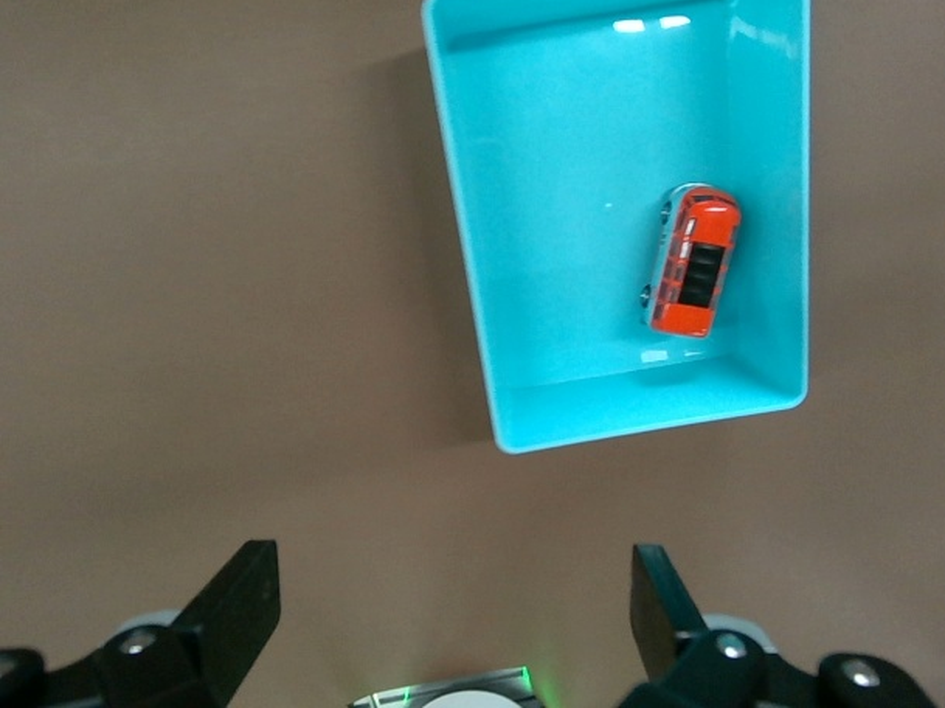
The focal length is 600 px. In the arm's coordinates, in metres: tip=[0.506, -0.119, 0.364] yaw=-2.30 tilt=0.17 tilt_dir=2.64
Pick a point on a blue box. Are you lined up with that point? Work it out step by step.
Blue box: pixel (598, 86)
Going straight down, the gripper lands at: (466, 288)
Gap right in the image ≈ 0.108 m
Gap up in the image ≈ 0.162 m
Image right, in the arm's axes = (cos(yaw), sin(yaw)) = (cos(-2.30), sin(-2.30)) = (-0.666, -0.746)
Image up, in the arm's axes = (-sin(yaw), cos(yaw)) = (0.746, -0.666)
Move = gap right × image right + gap up × image up = 0.108 × (-0.666, -0.746) + 0.162 × (0.746, -0.666) = (0.049, -0.188) m
Goal = tip + move = (0.506, -0.119) + (0.049, -0.188) = (0.555, -0.307) m
Distance to move = √(0.049² + (-0.188)²) = 0.194 m
Lined up (within 0.02 m)? 0.194 ≥ 0.02, so no
